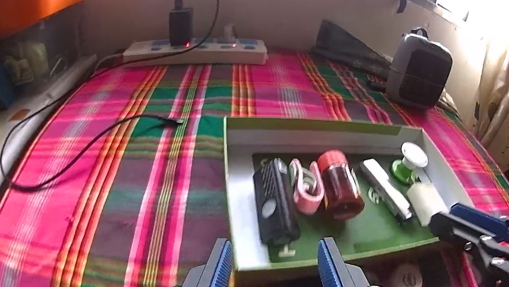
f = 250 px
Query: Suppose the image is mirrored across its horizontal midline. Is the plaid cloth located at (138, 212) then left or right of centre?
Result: Left
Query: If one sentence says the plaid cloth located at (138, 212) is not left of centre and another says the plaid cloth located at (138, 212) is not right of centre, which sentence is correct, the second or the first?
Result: The second
